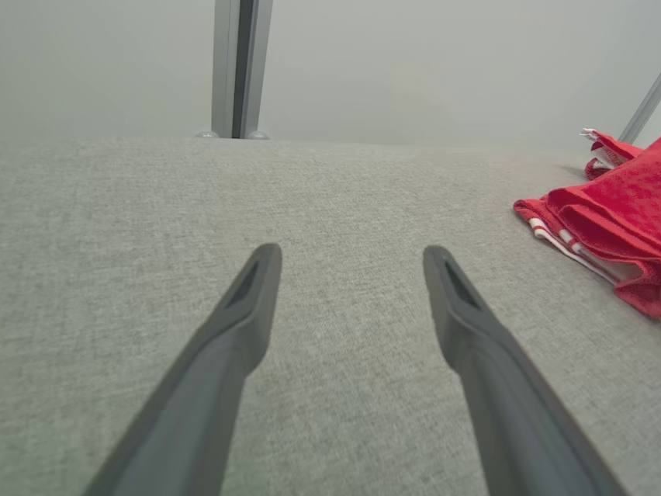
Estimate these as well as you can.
The depth of the point at (418, 70) is 627 millimeters.
From where the picture was taken, the point at (159, 147) is about 250 millimeters away.
The distance separating the point at (462, 64) and the point at (159, 147) is roughly 595 millimeters.
The image puts the point at (638, 41) at a depth of 775 millimeters.
The image puts the point at (462, 64) at a depth of 650 millimeters.
